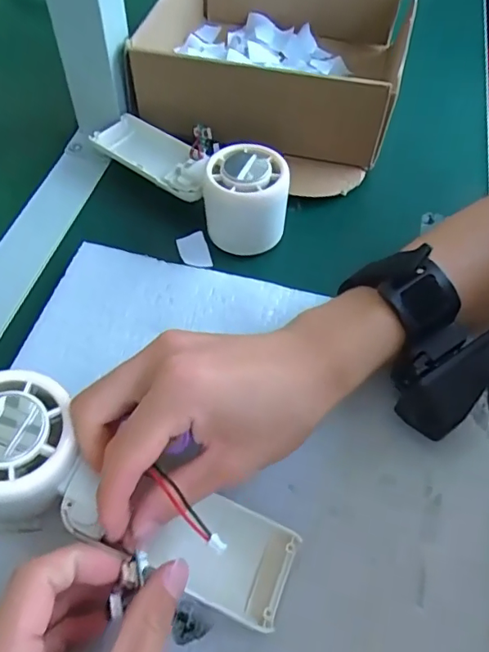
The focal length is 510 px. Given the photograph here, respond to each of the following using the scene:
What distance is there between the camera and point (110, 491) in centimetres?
21.3

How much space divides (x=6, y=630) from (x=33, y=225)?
0.288 meters

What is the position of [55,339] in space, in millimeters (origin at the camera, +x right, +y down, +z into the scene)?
(-115, 8, 306)

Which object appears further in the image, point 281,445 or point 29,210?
point 29,210

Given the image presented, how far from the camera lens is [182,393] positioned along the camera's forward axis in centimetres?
20.3

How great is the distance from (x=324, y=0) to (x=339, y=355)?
18.88 inches

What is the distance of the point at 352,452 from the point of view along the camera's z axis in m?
0.275

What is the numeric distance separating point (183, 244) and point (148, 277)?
0.047 m

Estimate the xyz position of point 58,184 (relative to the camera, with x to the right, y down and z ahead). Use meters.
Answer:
(-0.148, -0.113, 0.400)

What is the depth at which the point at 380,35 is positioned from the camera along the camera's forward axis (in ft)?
1.928

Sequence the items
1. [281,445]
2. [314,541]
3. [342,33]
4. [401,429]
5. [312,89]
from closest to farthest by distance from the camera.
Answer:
[281,445], [314,541], [401,429], [312,89], [342,33]

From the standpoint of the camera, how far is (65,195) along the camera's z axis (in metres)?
0.393

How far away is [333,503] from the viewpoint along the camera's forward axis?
10.33 inches

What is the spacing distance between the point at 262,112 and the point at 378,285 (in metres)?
0.189

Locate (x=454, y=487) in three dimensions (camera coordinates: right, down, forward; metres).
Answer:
(0.108, 0.083, 0.269)

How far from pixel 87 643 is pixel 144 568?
45 millimetres

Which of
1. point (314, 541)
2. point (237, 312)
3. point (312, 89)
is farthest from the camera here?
point (312, 89)

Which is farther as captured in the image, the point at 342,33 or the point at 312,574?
the point at 342,33

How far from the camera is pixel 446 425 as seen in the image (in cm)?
26.4

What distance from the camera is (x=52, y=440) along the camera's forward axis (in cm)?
22.6

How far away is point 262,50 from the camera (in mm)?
470

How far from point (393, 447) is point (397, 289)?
8.6cm

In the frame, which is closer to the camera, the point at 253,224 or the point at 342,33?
the point at 253,224
